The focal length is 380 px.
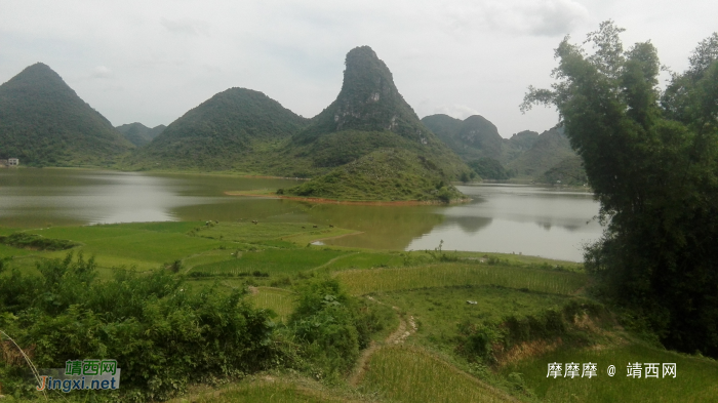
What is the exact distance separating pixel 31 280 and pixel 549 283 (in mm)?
14079

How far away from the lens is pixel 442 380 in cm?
641

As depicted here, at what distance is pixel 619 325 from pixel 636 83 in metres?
7.08

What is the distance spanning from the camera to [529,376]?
7926 mm

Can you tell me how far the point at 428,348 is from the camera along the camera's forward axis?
7547mm

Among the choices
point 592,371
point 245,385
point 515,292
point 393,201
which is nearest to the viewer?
point 245,385

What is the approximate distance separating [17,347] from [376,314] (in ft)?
21.5

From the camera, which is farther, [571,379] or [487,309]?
[487,309]

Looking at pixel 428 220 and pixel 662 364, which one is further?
pixel 428 220

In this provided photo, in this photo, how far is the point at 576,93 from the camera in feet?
38.7

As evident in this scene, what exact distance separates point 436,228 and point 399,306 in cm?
2166

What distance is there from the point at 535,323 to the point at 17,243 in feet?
73.8

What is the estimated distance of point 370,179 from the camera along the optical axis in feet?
190

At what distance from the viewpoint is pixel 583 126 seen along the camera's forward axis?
11.8 m

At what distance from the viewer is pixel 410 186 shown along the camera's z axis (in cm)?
5819

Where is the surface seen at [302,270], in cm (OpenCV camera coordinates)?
(-227, 275, 1512)

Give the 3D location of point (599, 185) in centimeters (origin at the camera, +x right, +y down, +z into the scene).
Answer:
(813, -55, 1280)

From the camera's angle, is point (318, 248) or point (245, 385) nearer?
point (245, 385)

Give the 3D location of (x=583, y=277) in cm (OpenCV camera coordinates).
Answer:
(839, 284, 1417)

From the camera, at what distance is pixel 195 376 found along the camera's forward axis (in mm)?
5199

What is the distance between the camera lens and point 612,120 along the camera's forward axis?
1133 centimetres

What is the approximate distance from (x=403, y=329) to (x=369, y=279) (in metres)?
4.34

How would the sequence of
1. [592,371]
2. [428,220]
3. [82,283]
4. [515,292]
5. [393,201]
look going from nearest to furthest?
[82,283], [592,371], [515,292], [428,220], [393,201]
